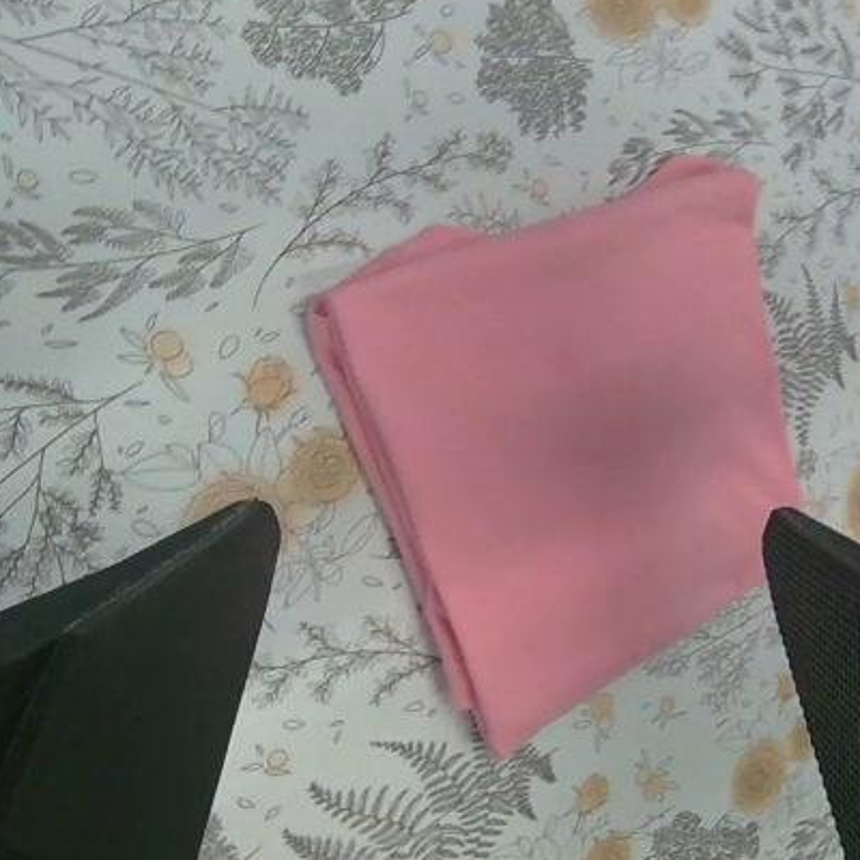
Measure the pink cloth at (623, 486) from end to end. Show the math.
Physical size ≈ 20.5 cm
Edges: (520, 231), (684, 635)
Apparent size = √((684 - 520)² + (635 - 231)²) = 436 px
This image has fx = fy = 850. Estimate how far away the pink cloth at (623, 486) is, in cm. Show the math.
Depth = focal length × physical size / apparent size = 850 × 20.5 / 436 = 40.0 cm
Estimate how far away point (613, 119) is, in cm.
38.8
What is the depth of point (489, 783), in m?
0.38
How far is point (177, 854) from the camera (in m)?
0.11
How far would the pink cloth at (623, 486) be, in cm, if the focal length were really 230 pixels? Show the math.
Depth = focal length × physical size / apparent size = 230 × 20.5 / 436 = 10.8 cm
